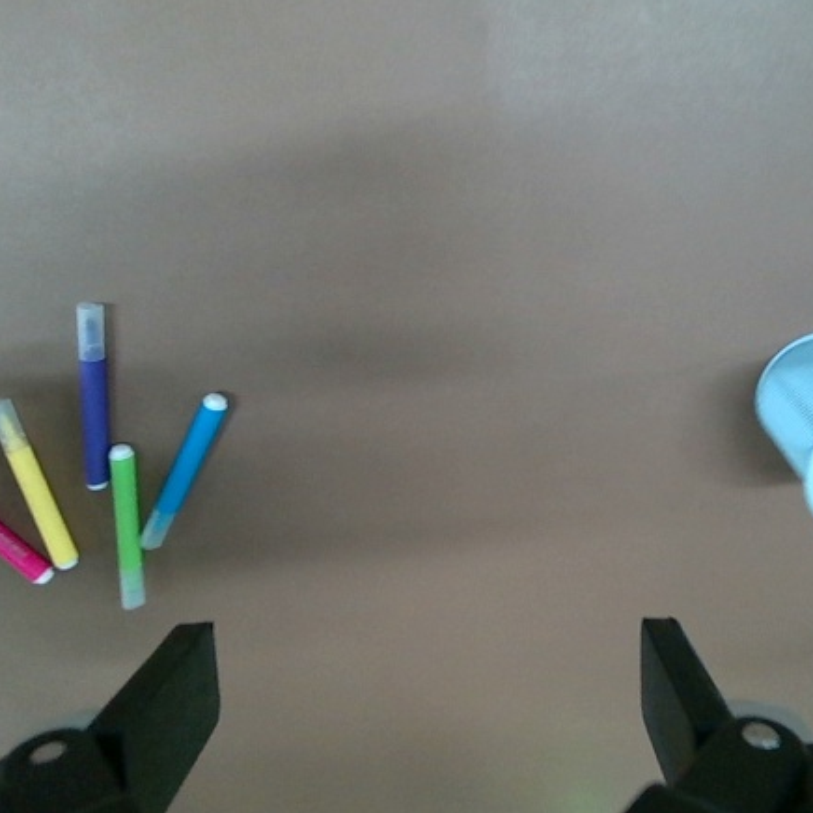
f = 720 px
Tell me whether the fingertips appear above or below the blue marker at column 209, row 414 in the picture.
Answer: Below
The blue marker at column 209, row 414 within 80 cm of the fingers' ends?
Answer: Yes
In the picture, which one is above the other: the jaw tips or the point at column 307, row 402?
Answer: The point at column 307, row 402
